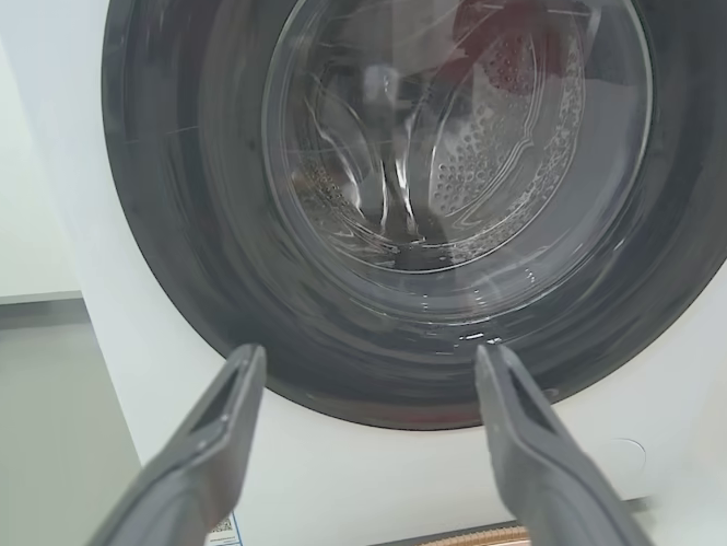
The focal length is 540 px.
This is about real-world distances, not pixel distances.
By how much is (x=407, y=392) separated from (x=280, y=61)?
26.8 cm

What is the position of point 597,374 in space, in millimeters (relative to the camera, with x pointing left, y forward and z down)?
(-210, 465, 91)

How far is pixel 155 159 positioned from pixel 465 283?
263 millimetres

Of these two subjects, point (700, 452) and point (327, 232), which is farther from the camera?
point (700, 452)

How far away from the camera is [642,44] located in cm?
40.1

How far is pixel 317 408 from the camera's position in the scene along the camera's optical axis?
0.440 metres

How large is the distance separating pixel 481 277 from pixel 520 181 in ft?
0.285

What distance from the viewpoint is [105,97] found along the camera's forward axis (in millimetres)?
346

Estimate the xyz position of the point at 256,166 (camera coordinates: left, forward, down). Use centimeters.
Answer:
(7.7, 39.9, -7.6)

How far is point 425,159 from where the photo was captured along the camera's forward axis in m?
0.448

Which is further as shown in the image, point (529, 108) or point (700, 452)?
point (700, 452)

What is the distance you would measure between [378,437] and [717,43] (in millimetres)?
408

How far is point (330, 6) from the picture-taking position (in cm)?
36.2

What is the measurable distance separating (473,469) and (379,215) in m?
0.280

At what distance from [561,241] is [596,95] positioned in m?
0.116

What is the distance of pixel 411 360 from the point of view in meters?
0.447

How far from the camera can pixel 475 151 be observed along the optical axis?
45.2 cm

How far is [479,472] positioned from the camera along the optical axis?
52.8cm

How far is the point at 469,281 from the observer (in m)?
0.469

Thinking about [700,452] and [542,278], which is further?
[700,452]

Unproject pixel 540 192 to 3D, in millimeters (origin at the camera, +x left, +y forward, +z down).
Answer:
(-152, 466, -68)
